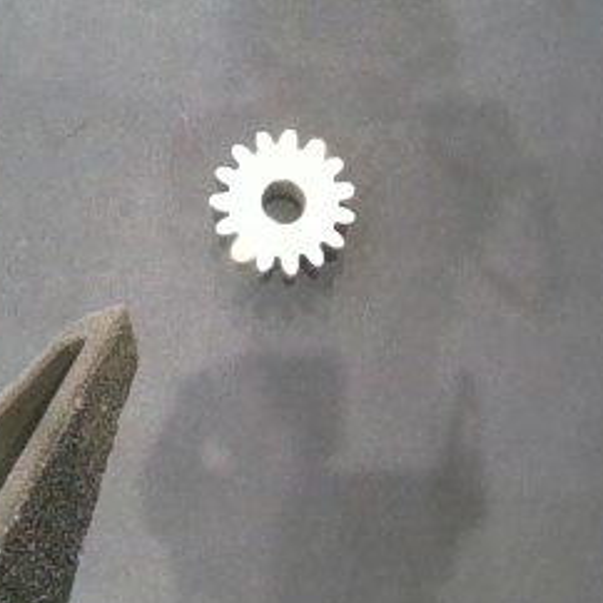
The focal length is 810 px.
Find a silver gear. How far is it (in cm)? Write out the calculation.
Pixel: (280, 170)
Edge pixels: (219, 181), (341, 225)
Size in pixels = √((341 - 219)² + (225 - 181)²) = 130 px
Actual size ≈ 4.5 cm
Distance from the camera = focal length · actual size / size in pixels = 810 · 4.5 / 130 = 28.0 cm
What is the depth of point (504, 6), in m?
0.322
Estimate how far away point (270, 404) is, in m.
0.312
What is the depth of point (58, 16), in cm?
29.5
